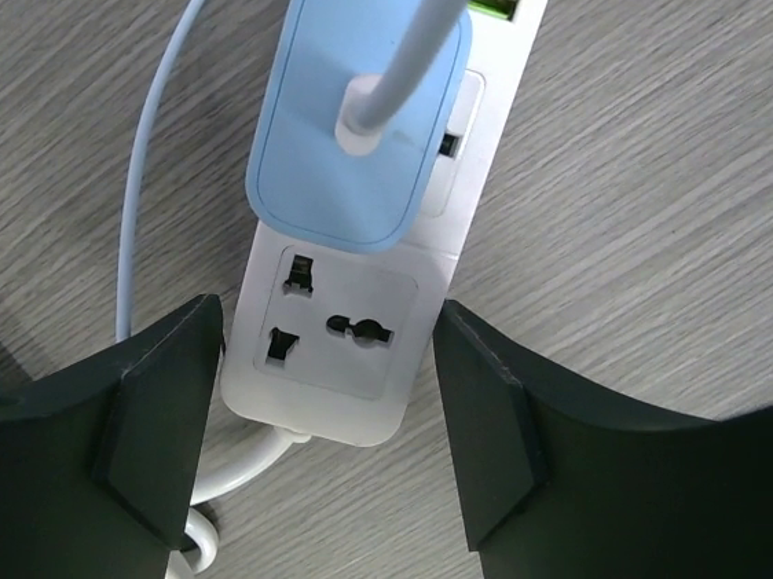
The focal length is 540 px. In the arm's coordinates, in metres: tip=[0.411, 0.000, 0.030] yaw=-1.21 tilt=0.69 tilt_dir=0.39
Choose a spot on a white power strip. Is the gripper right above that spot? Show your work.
White power strip: pixel (334, 325)
Where the gripper would land: (324, 313)
Offset right in the picture ≈ 0.003 m
Offset up in the picture ≈ 0.002 m
Picture right, in the arm's axes = (cos(yaw), sin(yaw)) = (cos(-1.21), sin(-1.21)) = (0.353, -0.936)
Picture up, in the arm's axes = (-sin(yaw), cos(yaw)) = (0.936, 0.353)
Move = offset right * picture right + offset up * picture up = 0.003 * (0.353, -0.936) + 0.002 * (0.936, 0.353) = (0.003, -0.002) m
Target = tip + move = (0.411, 0.000) + (0.003, -0.002) = (0.414, -0.002) m
Length of the move = sqrt(0.003^2 + (-0.002)^2) = 0.004 m
Lined up (within 0.02 m)? 0.004 < 0.02, so yes
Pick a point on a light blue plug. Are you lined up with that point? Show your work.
Light blue plug: pixel (328, 197)
Where the gripper would land: (324, 313)
Offset right in the picture ≈ 0.002 m
Offset up in the picture ≈ 0.036 m
Picture right, in the arm's axes = (cos(yaw), sin(yaw)) = (cos(-1.21), sin(-1.21)) = (0.353, -0.936)
Picture up, in the arm's axes = (-sin(yaw), cos(yaw)) = (0.936, 0.353)
Move = offset right * picture right + offset up * picture up = 0.002 * (0.353, -0.936) + 0.036 * (0.936, 0.353) = (0.034, 0.011) m
Target = tip + move = (0.411, 0.000) + (0.034, 0.011) = (0.445, 0.011) m
Length of the move = sqrt(0.034^2 + 0.011^2) = 0.036 m
Lined up (within 0.02 m)? 0.036 >= 0.02, so no
